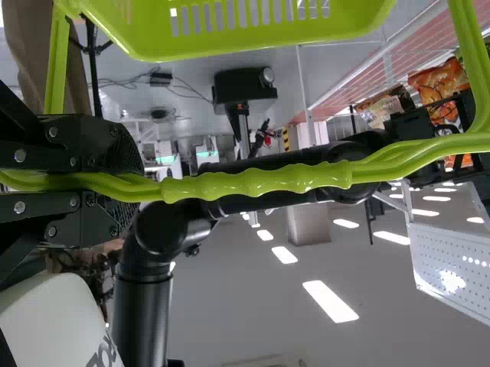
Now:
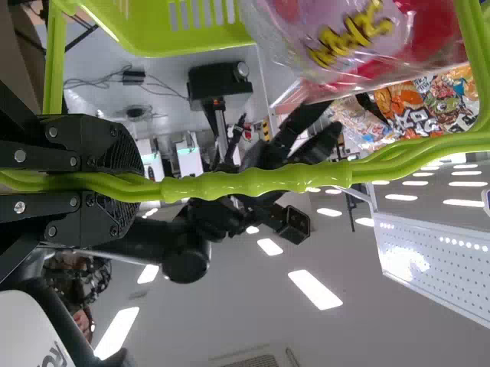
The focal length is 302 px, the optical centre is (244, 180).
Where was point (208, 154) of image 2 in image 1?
[226, 158]
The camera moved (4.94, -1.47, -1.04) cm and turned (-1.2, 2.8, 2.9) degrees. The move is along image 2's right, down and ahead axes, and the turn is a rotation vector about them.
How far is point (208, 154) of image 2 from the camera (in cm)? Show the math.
Same point in image 1: (226, 158)
Lens distortion: small
Corrected for the turn = (226, 158) rotated by (1.2, -2.8, -2.9) degrees = (210, 153)
Shift in x = 210 - 208 = 2 px, too small to triangulate
Depth by eye ≈ 618.5 cm
